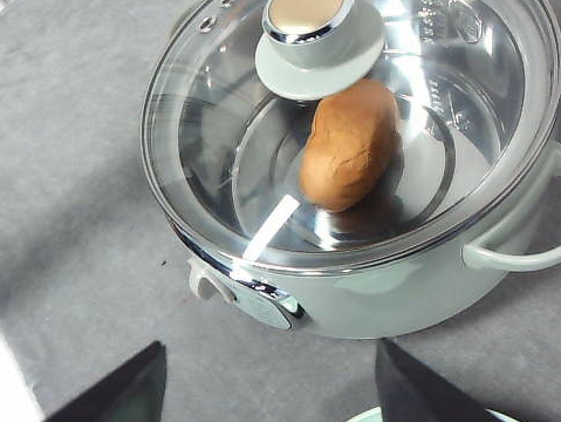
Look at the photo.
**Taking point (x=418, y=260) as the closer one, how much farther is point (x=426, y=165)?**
~4.9in

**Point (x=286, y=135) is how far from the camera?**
~16.6in

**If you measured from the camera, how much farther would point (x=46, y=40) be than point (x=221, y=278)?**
~13.6in

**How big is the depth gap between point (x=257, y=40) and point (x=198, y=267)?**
~2.4in

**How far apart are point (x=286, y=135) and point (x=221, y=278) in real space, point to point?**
~6.3in

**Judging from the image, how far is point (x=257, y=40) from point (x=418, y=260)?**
~8.1in

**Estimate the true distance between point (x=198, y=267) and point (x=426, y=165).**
~7.0in

